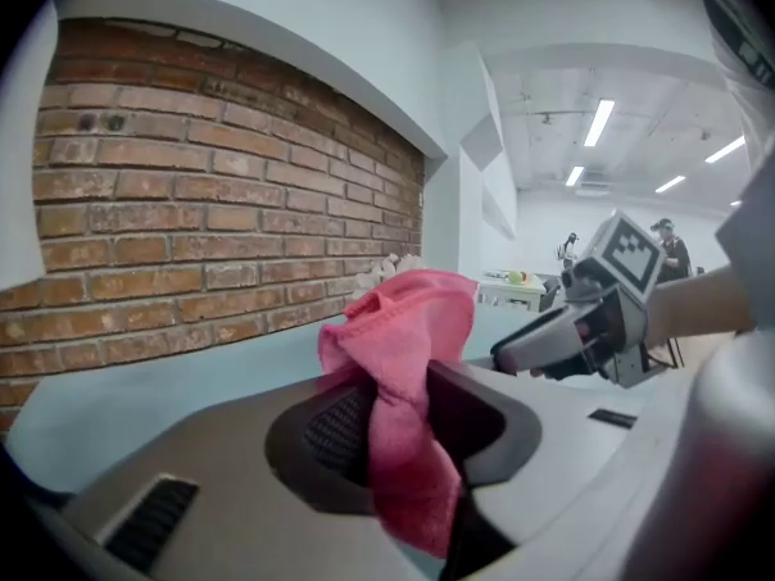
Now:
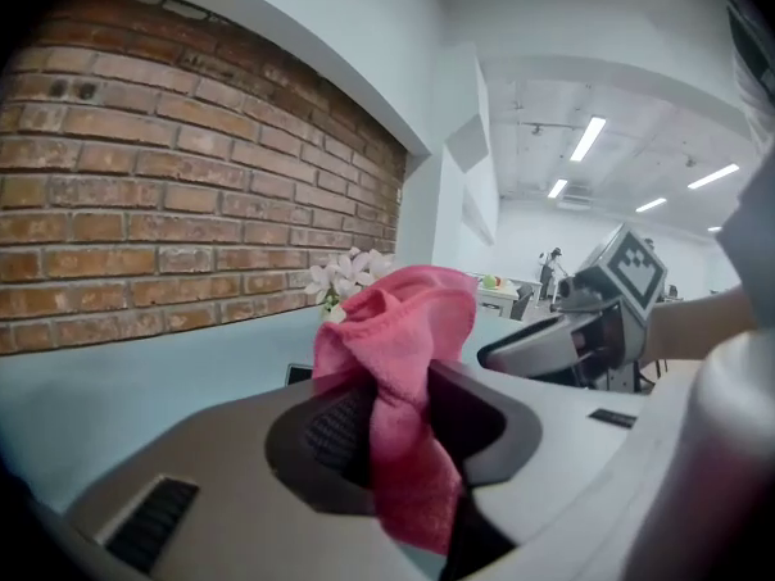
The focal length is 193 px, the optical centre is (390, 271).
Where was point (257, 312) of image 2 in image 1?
[300, 320]
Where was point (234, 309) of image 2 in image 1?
[279, 319]
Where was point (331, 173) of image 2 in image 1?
[358, 185]
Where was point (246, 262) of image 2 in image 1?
[289, 274]
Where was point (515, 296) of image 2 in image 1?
[542, 290]
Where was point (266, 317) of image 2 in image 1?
[308, 324]
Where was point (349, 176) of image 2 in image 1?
[374, 185]
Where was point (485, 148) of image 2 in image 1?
[499, 145]
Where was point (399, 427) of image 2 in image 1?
moved
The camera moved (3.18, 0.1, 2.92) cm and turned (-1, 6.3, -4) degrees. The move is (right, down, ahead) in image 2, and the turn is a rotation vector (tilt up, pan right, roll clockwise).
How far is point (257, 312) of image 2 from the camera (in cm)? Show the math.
Same point in image 1: (300, 320)
Lens distortion: too large to triangulate
Estimated depth ≈ 40.9 cm
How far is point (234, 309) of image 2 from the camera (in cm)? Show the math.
Same point in image 1: (279, 319)
Lens distortion: too large to triangulate
Estimated depth ≈ 36.1 cm
